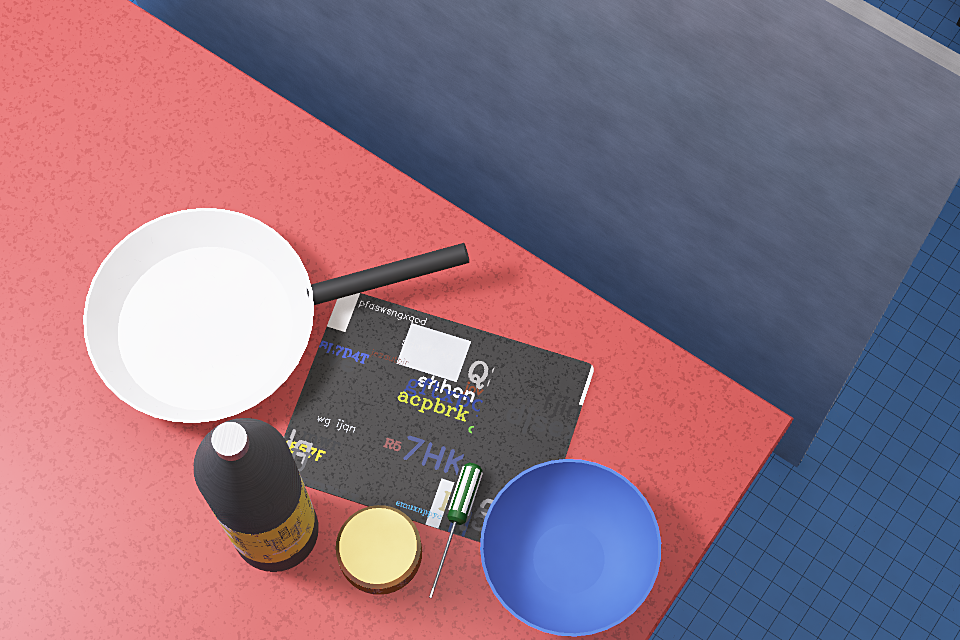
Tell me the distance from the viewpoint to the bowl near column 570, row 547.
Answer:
approximately 1.73 m
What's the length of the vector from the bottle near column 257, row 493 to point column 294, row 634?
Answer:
approximately 0.26 m
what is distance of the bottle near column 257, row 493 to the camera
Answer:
approximately 1.50 m
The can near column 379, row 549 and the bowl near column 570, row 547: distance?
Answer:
approximately 0.19 m
